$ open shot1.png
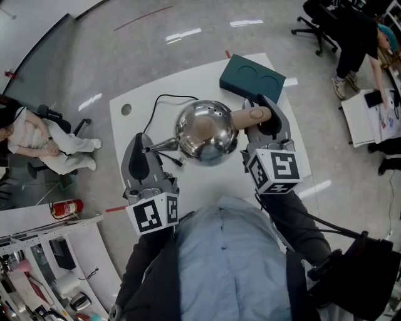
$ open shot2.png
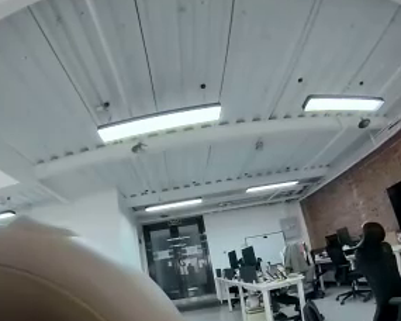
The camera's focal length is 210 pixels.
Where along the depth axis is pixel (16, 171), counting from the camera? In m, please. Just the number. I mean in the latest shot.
2.26

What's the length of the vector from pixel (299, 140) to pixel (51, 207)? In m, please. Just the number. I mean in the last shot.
4.79

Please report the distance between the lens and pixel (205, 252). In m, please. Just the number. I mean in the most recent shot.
4.53

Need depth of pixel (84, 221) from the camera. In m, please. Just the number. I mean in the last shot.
3.44

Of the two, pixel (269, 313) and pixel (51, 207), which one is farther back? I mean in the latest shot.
pixel (51, 207)

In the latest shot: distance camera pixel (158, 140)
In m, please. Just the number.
2.85

